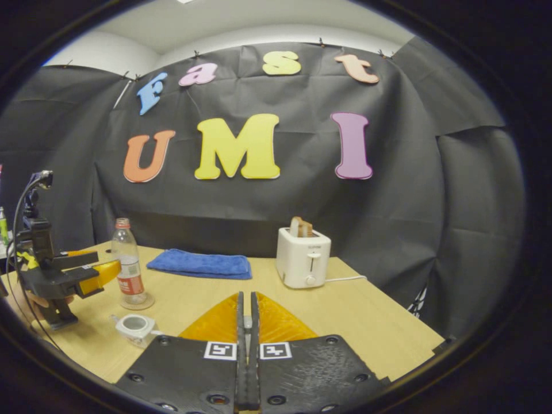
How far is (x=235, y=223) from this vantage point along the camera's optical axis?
70.4 centimetres

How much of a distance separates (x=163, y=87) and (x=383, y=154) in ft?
4.24

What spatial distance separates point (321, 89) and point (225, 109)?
0.46 meters

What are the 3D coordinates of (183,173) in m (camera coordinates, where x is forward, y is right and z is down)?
(0.722, -0.397, -0.170)

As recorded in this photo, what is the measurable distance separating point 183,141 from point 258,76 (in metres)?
0.55

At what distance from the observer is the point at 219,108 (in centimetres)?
72.7

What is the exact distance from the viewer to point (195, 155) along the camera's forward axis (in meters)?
0.72

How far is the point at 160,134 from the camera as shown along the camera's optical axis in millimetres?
746

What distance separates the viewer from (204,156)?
0.72 m

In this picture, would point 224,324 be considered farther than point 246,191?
No

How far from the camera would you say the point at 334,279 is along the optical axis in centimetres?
51.6

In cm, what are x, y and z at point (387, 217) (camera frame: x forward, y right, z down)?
(61.0, 42.8, 4.2)

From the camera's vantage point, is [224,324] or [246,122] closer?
[224,324]

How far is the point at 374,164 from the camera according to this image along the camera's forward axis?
61.1 centimetres

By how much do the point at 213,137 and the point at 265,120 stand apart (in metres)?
0.24

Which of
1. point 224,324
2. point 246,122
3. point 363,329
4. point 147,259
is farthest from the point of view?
point 246,122

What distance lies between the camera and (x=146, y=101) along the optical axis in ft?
2.55

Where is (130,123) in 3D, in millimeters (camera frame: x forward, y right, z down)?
(762, -863, -607)

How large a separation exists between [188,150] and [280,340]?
84.7 centimetres

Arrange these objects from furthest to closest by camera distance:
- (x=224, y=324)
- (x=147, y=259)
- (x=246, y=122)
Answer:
(x=246, y=122) → (x=147, y=259) → (x=224, y=324)

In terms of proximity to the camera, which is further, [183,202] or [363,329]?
[183,202]

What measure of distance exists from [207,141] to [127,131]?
0.61 m

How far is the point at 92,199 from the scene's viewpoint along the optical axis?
66.8 centimetres
